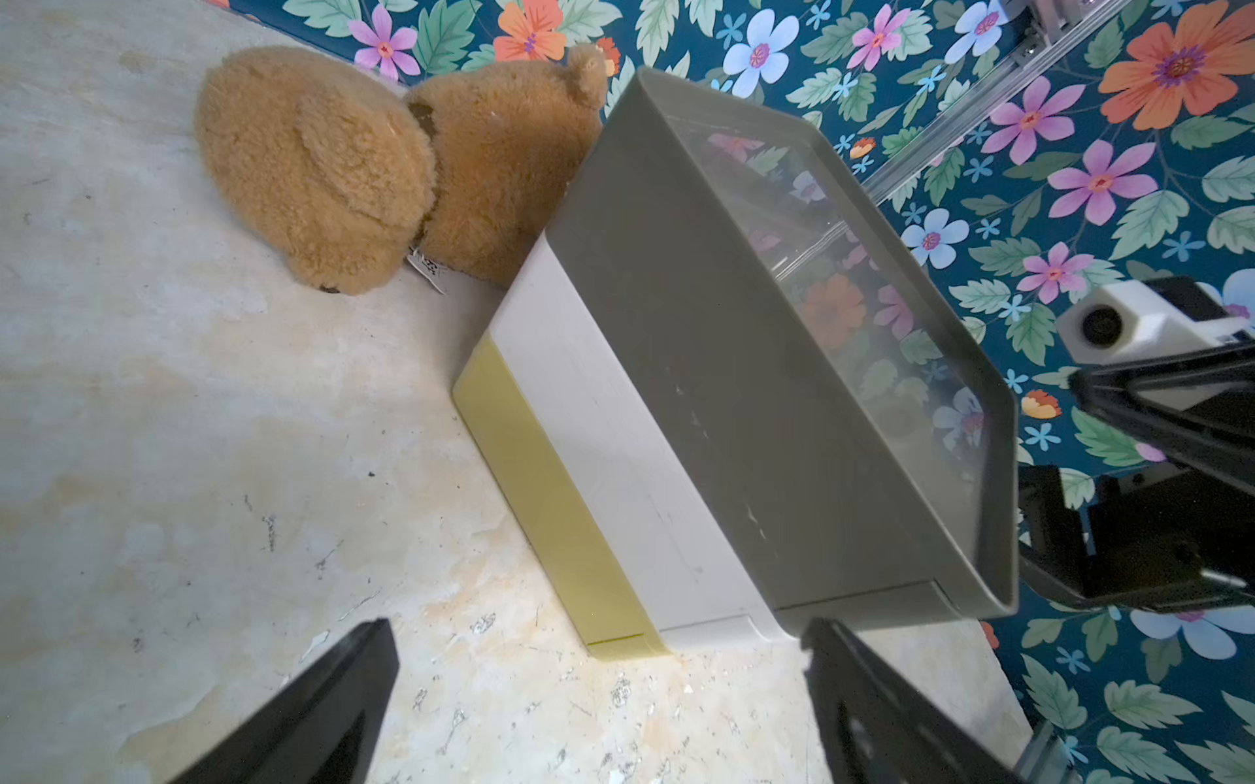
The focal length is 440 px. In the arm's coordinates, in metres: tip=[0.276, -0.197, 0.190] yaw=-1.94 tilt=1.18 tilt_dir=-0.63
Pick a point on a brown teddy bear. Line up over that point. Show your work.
Brown teddy bear: pixel (355, 172)
Going straight down, the gripper lands at: (411, 697)
Error right in the picture ~ -0.102 m
Error up in the picture ~ 0.193 m
Picture right, in the arm's axes = (cos(yaw), sin(yaw)) = (cos(-1.94), sin(-1.94)) = (-0.361, -0.933)
Picture up, in the arm's axes = (-sin(yaw), cos(yaw)) = (0.933, -0.361)
Move = error right * picture right + error up * picture up = -0.102 * (-0.361, -0.933) + 0.193 * (0.933, -0.361) = (0.217, 0.025) m
Goal = tip + move = (0.276, -0.197) + (0.217, 0.025) = (0.493, -0.172) m
Distance to move = sqrt(0.217**2 + 0.025**2) = 0.218 m
Lined up to begin with (within 0.02 m)? 0.218 >= 0.02, so no
